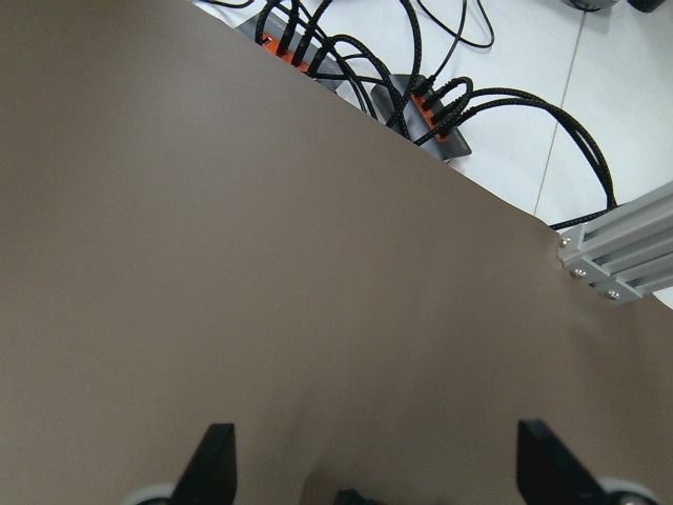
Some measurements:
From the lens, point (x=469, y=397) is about 30.7 centimeters away.
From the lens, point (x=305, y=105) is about 33.7 centimeters away.
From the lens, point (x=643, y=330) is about 38.4 centimeters away.
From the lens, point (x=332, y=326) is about 29.1 centimeters away.
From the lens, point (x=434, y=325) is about 31.7 centimeters away.
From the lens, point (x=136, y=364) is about 24.4 centimeters away.
